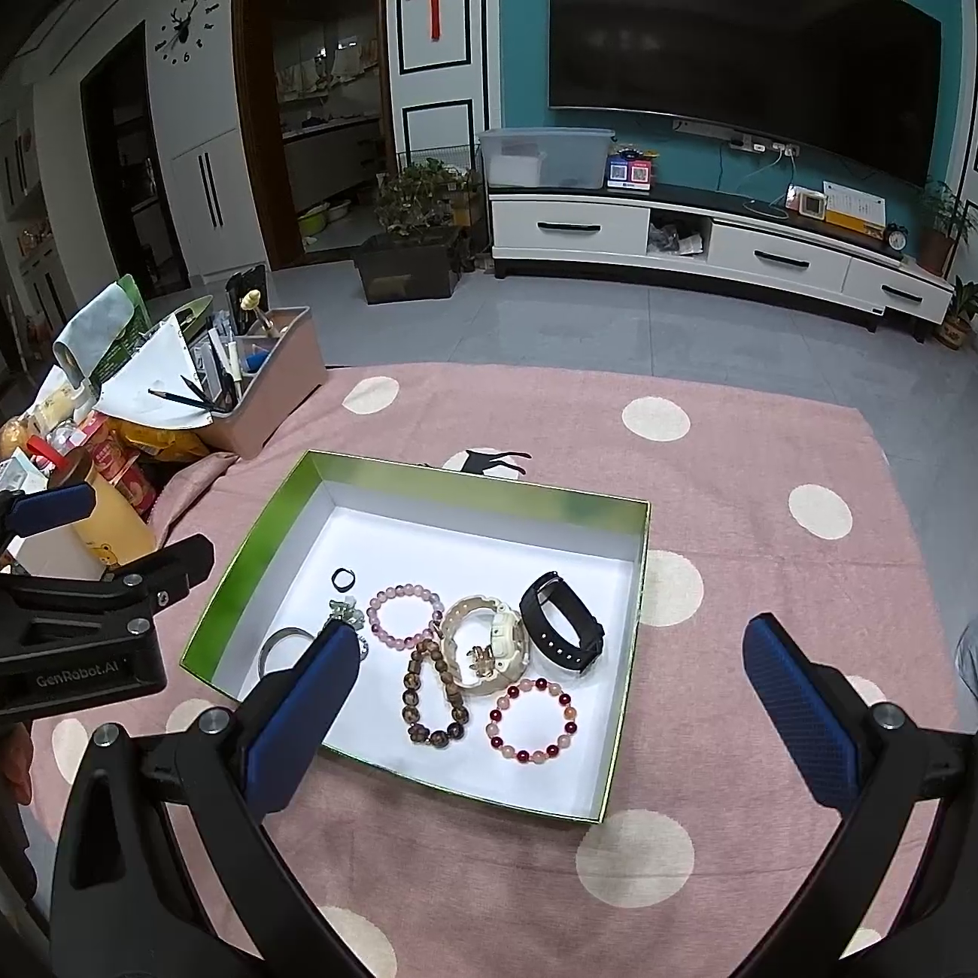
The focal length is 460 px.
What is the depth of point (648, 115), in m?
1.39
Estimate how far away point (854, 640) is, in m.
0.30
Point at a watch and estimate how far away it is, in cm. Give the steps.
Position in the image: (550, 589)
Opposite edges: (529, 586), (591, 663)
Span in the image = sqrt((591 - 529)**2 + (663 - 586)**2) = 99 px
True span ~ 6.4 cm
Distance from the camera = focal length * true span / span in the image = 460 * 6.4 / 99 = 29.7 cm
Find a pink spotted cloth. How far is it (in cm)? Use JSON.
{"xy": [712, 830], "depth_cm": 22.0}
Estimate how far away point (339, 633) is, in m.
0.10
